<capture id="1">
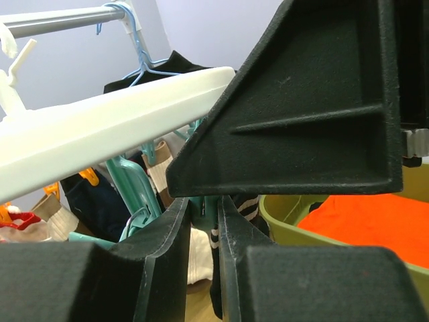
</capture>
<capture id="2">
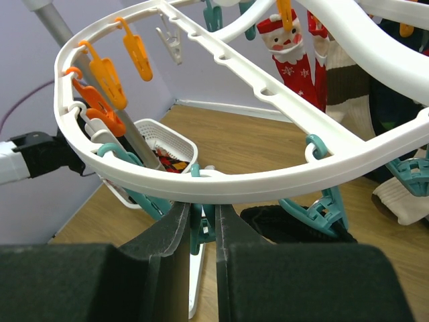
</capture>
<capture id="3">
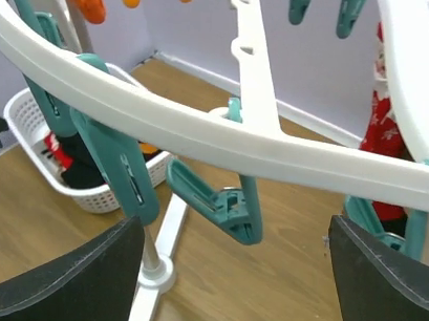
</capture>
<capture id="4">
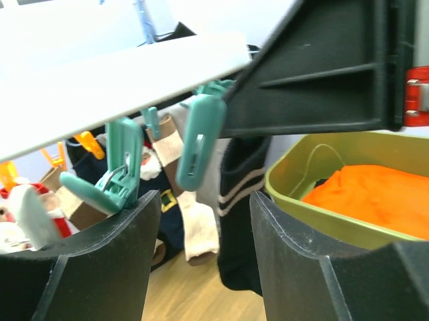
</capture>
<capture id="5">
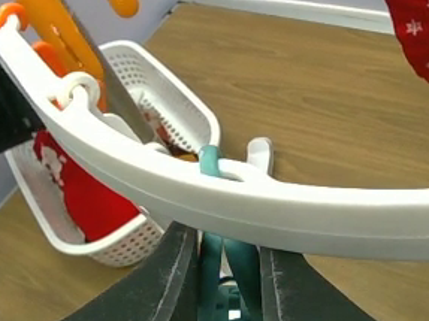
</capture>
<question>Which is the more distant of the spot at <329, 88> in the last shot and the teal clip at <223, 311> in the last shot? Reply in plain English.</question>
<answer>The spot at <329, 88> in the last shot is deeper.</answer>
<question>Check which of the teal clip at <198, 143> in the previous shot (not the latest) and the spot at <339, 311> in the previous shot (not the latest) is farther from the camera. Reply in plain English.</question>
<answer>The teal clip at <198, 143> in the previous shot (not the latest) is farther.</answer>
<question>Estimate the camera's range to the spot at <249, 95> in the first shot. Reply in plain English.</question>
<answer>I'd say 89 millimetres.</answer>
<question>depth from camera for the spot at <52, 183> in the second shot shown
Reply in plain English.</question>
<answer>Approximately 791 millimetres.</answer>
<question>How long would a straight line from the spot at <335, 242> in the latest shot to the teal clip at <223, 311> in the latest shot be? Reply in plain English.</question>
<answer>Roughly 37 millimetres in a straight line.</answer>
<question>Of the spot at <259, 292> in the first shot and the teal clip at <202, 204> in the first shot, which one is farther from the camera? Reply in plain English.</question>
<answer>The teal clip at <202, 204> in the first shot, I'd say.</answer>
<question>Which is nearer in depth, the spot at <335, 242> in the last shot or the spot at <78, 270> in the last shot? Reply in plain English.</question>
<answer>That would be the spot at <335, 242> in the last shot.</answer>
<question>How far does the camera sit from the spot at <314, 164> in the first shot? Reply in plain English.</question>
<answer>It's 87 millimetres away.</answer>
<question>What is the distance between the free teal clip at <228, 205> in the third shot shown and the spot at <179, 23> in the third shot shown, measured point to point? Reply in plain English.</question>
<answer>Close to 893 millimetres.</answer>
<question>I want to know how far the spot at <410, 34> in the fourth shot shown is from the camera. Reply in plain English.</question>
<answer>86 millimetres.</answer>
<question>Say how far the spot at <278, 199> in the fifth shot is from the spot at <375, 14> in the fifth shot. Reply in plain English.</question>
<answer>I'd say 793 millimetres.</answer>
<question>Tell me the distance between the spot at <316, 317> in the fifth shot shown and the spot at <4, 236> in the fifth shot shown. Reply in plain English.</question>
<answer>About 837 millimetres, straight-line.</answer>
